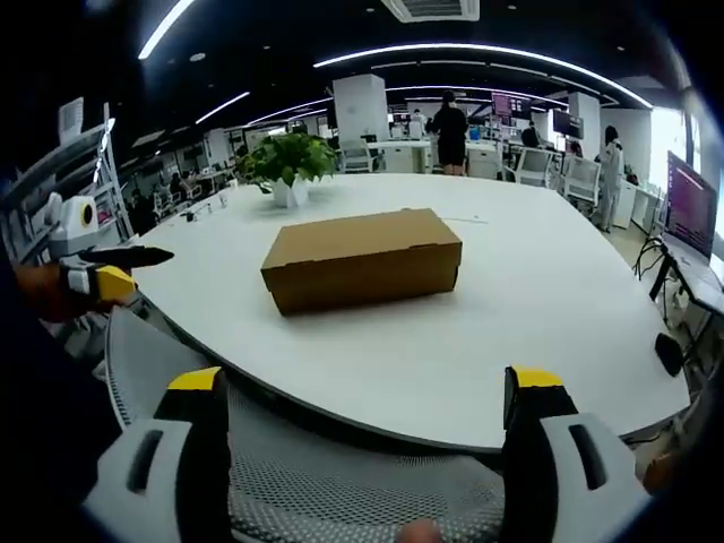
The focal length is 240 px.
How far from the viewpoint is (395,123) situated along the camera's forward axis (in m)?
5.36

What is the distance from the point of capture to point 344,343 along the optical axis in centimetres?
31.2

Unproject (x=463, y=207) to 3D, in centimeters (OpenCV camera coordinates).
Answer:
(32.1, -19.2, 69.9)

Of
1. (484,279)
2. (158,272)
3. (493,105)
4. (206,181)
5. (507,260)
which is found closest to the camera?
(484,279)

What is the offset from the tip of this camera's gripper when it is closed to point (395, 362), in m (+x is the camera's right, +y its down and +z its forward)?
(0.029, 0.062, 0.149)

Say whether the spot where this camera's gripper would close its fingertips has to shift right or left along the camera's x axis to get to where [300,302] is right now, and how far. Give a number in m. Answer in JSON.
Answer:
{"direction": "left", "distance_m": 0.110}

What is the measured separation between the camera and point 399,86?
4906 millimetres

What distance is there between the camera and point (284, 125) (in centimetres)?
541.3

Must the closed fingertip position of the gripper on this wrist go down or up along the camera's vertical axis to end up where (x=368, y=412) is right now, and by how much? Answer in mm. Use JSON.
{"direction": "down", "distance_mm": 101}

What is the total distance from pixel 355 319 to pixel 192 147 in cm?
749.7

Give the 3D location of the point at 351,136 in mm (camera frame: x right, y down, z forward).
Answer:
(-287, -3263, 5284)

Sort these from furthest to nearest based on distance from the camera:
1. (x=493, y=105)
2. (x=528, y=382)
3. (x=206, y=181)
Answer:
1. (x=206, y=181)
2. (x=493, y=105)
3. (x=528, y=382)

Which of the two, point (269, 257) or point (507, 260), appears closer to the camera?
point (269, 257)

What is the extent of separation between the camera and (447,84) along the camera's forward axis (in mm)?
4483

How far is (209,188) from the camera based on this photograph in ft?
15.38

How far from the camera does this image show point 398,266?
1.116ft

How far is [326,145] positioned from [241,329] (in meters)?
0.77

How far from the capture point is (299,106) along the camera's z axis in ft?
16.81

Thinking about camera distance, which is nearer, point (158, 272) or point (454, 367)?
point (454, 367)

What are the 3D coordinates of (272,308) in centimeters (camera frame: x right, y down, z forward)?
(-15.8, 7.1, 39.0)

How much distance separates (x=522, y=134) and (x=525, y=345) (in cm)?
270.2

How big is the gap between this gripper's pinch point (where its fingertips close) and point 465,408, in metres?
0.16

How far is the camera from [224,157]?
5.56 m

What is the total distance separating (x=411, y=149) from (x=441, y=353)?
3273 mm

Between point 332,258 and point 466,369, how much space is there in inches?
9.02

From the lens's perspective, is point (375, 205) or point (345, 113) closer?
point (375, 205)

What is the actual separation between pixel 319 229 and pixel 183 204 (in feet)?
20.48
